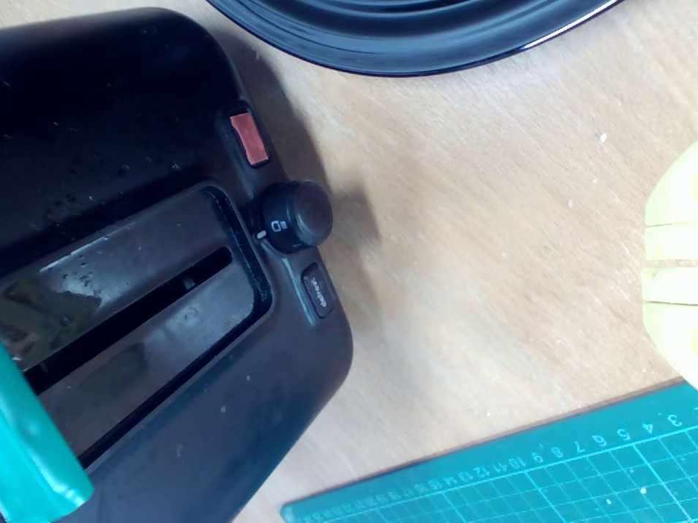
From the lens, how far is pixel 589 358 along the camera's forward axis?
0.301 metres

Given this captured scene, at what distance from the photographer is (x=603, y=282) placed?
0.280 meters

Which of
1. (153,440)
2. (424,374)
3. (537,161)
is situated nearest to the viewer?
(153,440)

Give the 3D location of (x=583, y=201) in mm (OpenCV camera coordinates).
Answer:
(115, -29, 268)

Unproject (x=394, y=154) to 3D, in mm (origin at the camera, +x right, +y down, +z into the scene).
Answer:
(26, -61, 309)

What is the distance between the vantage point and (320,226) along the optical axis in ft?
0.922

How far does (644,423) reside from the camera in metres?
0.299

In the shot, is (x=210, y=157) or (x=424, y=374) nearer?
(x=210, y=157)

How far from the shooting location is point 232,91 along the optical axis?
0.271 metres

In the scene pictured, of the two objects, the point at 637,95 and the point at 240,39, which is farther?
the point at 240,39

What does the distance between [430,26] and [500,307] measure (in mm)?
158

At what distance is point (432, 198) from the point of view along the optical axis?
30.9 cm

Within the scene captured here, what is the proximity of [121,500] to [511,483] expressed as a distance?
0.872 ft

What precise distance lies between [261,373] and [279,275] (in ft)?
0.168

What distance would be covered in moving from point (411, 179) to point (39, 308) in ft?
0.661

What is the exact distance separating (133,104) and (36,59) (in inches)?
1.48

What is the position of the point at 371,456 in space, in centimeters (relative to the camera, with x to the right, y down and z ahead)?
(1.8, 15.7, 43.1)

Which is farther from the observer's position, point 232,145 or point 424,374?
point 424,374

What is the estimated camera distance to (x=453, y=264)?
0.320 m

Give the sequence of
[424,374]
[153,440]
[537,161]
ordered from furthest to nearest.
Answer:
[424,374] → [537,161] → [153,440]

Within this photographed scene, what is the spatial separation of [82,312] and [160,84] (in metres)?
0.106

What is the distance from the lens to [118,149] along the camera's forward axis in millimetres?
214

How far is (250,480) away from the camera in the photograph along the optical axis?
0.248 m
